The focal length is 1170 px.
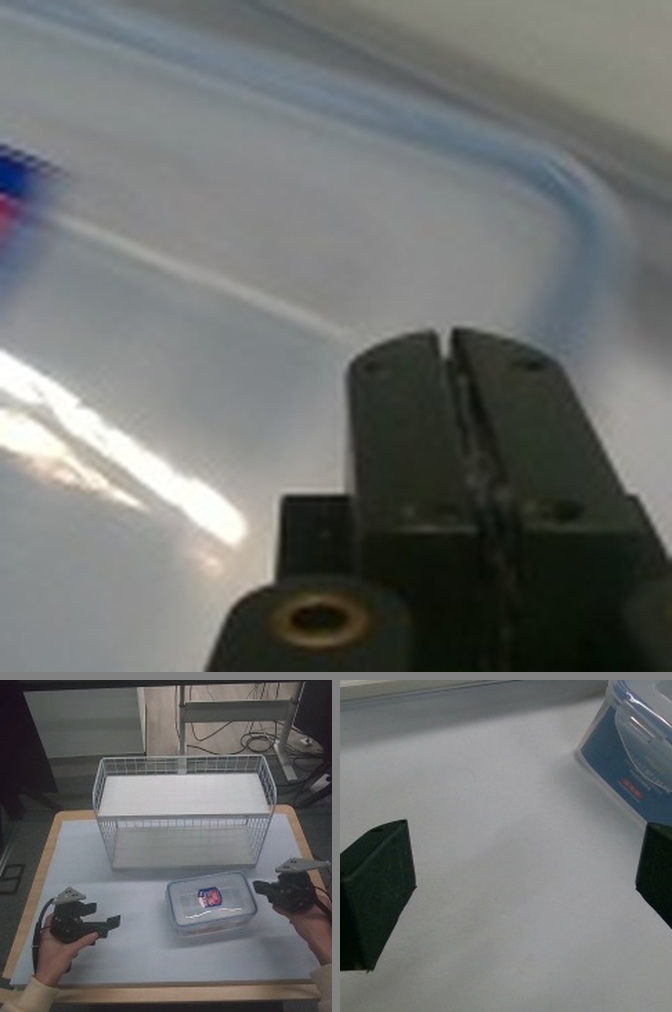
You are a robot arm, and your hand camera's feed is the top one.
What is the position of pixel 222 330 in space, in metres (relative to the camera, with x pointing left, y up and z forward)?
(0.023, 0.001, 0.243)

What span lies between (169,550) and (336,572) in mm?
135

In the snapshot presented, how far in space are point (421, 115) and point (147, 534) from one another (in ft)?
0.380

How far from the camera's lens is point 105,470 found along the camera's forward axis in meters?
0.227

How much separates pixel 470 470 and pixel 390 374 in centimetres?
2.7

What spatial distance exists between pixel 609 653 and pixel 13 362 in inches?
7.39

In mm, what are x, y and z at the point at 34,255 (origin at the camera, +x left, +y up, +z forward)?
(66, 17, 256)

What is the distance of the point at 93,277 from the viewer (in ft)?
0.828

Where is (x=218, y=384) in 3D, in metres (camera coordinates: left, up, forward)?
(0.024, -0.010, 0.236)

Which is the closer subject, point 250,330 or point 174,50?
point 250,330

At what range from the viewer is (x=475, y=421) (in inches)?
4.10

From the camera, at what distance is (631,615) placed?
2.89 inches

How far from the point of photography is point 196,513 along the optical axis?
0.221 meters

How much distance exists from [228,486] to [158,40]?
12.6 centimetres

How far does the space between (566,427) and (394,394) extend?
1.9cm

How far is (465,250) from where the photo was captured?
0.252 metres

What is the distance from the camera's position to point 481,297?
246 mm

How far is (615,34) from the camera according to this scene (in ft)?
0.878

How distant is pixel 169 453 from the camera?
8.99 inches
